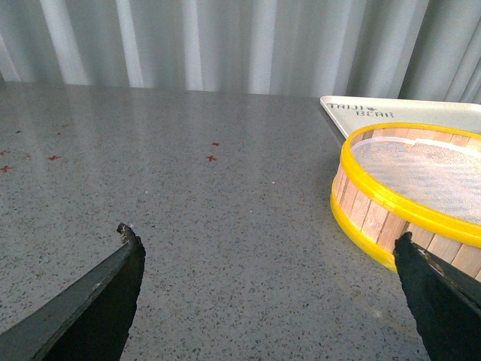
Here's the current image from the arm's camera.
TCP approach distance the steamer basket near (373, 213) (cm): 12.6
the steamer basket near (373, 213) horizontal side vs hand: right
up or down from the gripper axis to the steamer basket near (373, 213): down
